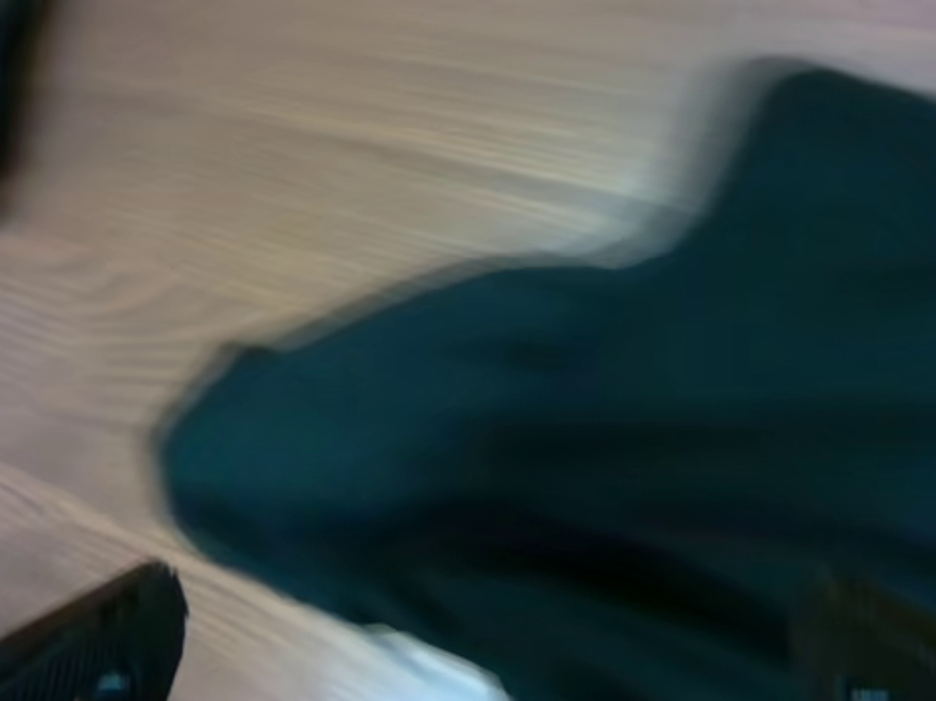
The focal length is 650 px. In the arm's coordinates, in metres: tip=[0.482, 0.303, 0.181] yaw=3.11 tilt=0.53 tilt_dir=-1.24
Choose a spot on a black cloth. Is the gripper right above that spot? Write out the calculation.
Black cloth: at (553, 471)
Going straight down, the gripper lands at: (576, 470)
Offset right in the picture: about -0.010 m
Offset up in the picture: about 0.000 m
Picture right, in the arm's axes = (cos(yaw), sin(yaw)) = (cos(3.11), sin(3.11)) = (-1.000, 0.032)
Picture up, in the arm's axes = (-sin(yaw), cos(yaw)) = (-0.032, -1.000)
Move = offset right * picture right + offset up * picture up = -0.010 * (-1.000, 0.032) + 0.000 * (-0.032, -1.000) = (0.010, 0.000) m
New position = tip + move = (0.482, 0.303) + (0.010, 0.000) = (0.492, 0.303) m
Distance to move = sqrt(0.010^2 + 0.000^2) = 0.010 m
Lined up (within 0.02 m)? 0.010 < 0.02, so yes
